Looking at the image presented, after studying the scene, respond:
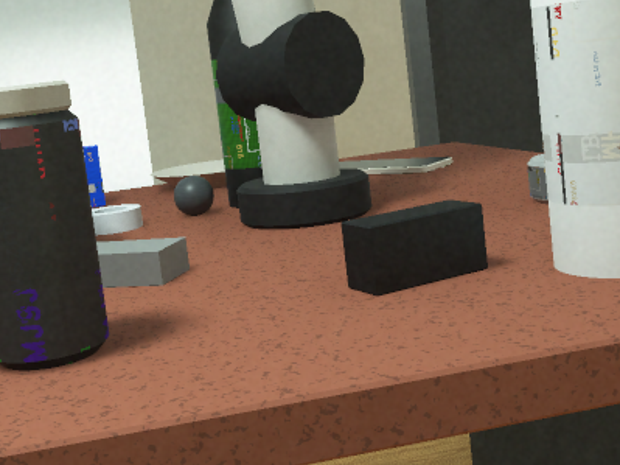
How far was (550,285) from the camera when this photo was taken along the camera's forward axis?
1.728ft

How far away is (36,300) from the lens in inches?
17.98

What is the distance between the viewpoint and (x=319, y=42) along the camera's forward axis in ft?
2.552

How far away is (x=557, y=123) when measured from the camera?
53.0 cm

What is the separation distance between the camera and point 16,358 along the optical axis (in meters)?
0.462

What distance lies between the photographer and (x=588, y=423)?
1851 millimetres

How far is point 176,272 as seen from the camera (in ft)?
2.133
